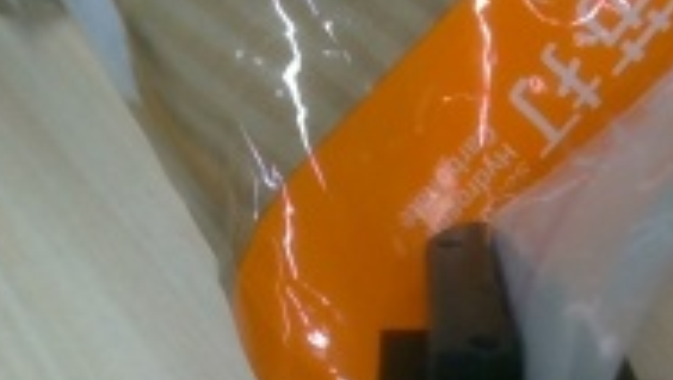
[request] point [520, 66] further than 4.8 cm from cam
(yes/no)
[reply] yes
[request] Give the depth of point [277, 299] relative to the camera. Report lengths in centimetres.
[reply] 11 cm
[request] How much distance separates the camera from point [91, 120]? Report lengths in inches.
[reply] 7 in
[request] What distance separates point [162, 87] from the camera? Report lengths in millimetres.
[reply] 131 mm
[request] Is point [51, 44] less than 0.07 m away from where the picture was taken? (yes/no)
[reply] no
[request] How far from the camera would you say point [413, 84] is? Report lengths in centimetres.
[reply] 12 cm
